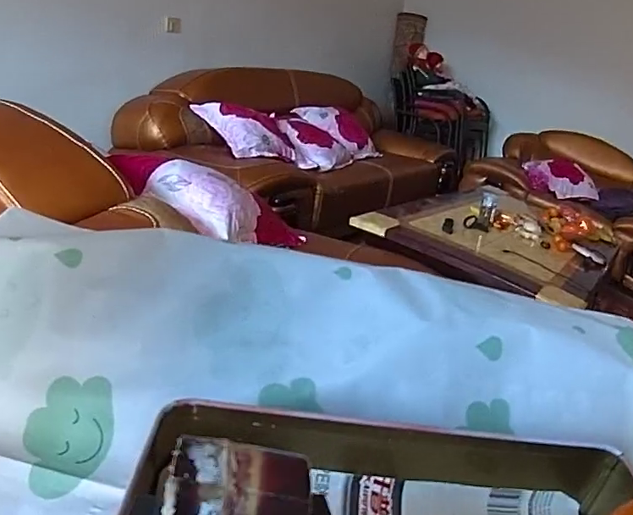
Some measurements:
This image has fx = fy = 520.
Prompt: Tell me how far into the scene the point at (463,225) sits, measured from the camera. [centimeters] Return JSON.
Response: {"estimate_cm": 183.2}

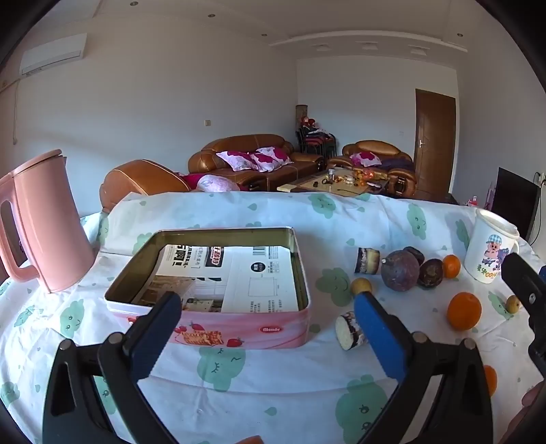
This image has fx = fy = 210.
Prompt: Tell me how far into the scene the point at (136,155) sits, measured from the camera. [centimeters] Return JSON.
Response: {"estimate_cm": 192.7}

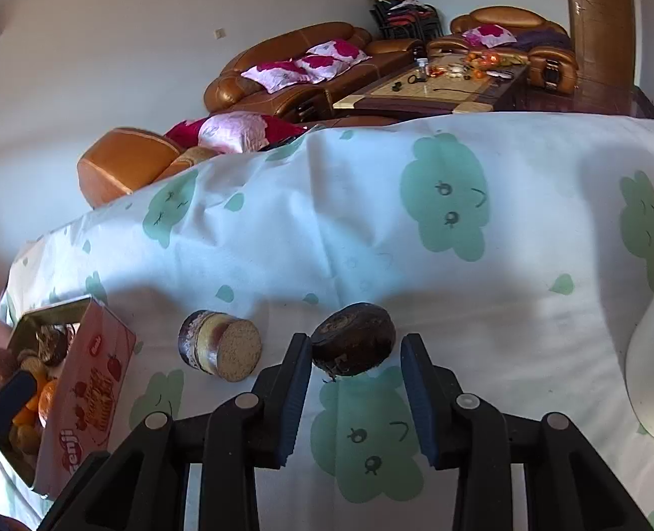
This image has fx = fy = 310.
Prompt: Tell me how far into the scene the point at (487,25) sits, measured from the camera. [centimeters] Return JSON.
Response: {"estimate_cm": 217.2}

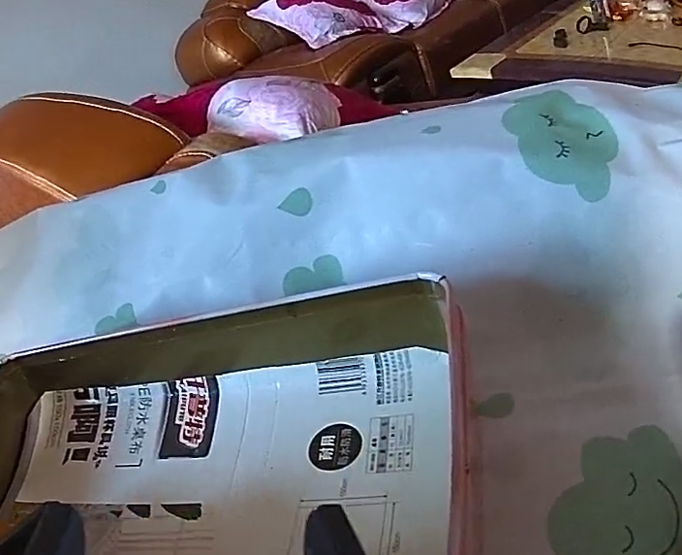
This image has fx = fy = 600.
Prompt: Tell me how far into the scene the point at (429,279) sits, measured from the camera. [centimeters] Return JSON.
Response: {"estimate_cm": 18.8}

